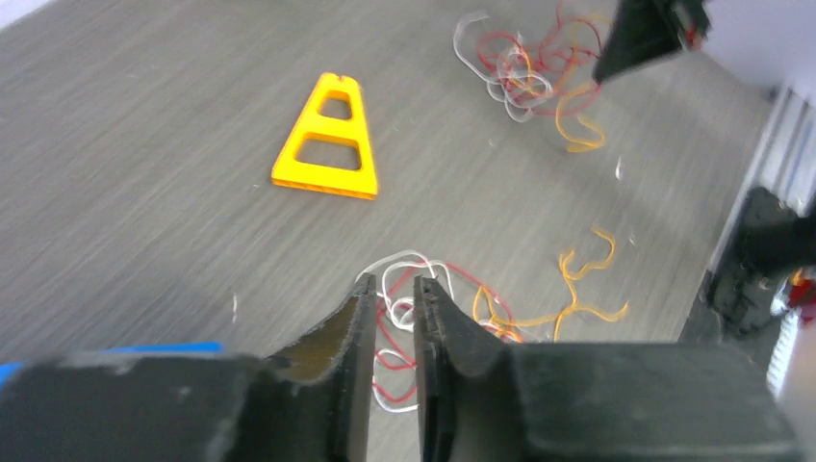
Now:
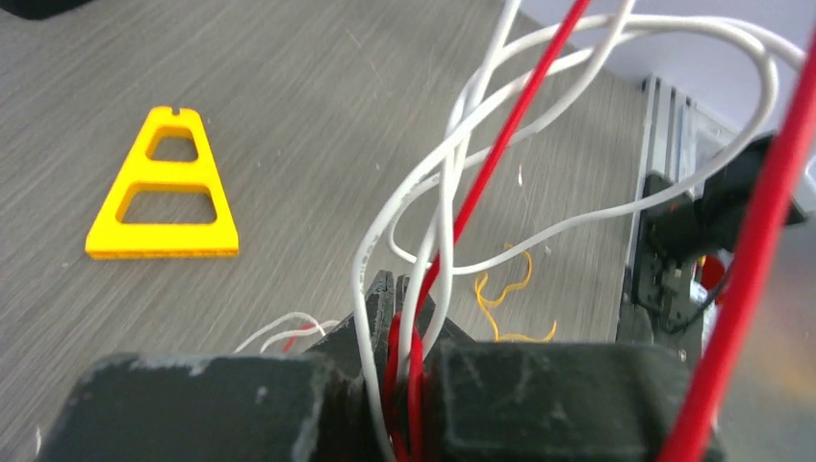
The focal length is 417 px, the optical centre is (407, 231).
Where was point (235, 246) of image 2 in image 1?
[373, 192]
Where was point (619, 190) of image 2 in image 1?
[717, 196]
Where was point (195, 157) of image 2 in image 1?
[350, 116]
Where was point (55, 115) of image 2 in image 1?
[255, 72]
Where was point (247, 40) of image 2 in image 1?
[396, 21]
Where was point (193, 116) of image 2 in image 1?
[352, 83]
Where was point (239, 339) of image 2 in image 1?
[367, 262]
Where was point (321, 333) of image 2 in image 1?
[428, 271]
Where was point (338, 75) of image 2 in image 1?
[467, 58]
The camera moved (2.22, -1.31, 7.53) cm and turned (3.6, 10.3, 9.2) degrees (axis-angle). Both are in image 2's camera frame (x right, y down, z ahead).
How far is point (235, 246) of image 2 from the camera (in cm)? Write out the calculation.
Match in image 1: (373, 192)
Lens distortion: small
Corrected for the turn = (373, 192) rotated by (-3.6, -10.3, -9.2) degrees = (292, 230)
Disparity in x = 292 - 235 = 57 px
Pixels from centre = 292 - 407 = -115 px
Depth = (focal length × move right - pixels from centre × move ahead) / disparity = (417 × 2.22 - (-115) × 7.53) / 57 = (925.74 - (-865.95)) / 57 = 1791.69 / 57 = 31.4 cm
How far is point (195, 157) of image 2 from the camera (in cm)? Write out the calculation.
Match in image 1: (350, 116)
Lens distortion: small
Corrected for the turn = (350, 116) rotated by (-3.6, -10.3, -9.2) degrees = (256, 156)
Disparity in x = 256 - 195 = 61 px
Pixels from centre = 256 - 407 = -151 px
Depth = (focal length × move right - pixels from centre × move ahead) / disparity = (417 × 2.22 - (-151) × 7.53) / 61 = (925.74 - (-1137.03)) / 61 = 2062.77 / 61 = 33.8 cm
